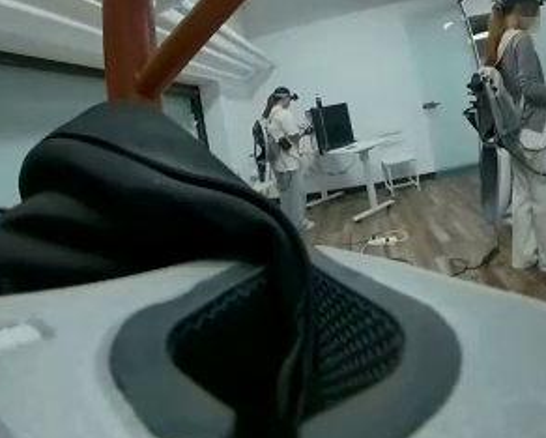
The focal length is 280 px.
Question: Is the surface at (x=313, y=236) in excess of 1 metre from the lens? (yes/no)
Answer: Yes

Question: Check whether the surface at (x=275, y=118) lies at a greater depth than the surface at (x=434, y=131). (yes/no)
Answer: No

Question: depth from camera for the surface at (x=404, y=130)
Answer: 3.60 metres

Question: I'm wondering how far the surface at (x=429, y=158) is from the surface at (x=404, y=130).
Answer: 0.54 metres

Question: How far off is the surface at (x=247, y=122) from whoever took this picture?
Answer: 3.82 metres

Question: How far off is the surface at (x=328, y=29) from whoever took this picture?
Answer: 3.40 metres

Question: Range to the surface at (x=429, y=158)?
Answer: 3.65 metres

